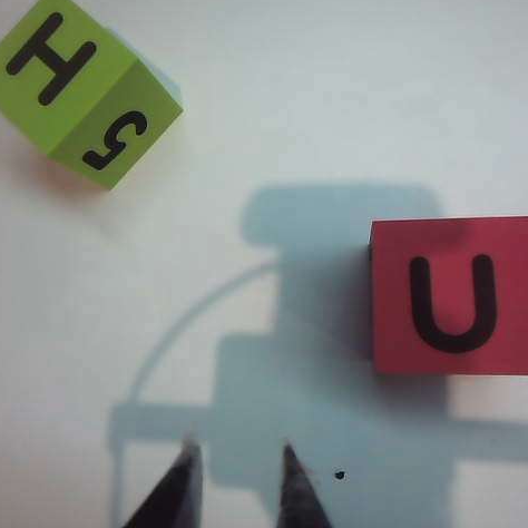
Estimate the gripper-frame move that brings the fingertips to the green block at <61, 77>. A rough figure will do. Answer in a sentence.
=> Shift 8 centimetres to the left, 4 centimetres up and 14 centimetres forward.
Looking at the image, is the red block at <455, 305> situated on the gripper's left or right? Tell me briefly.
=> Right for the red block at <455, 305>.
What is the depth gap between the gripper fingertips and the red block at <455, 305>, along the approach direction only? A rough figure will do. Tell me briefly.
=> About 7 centimetres.
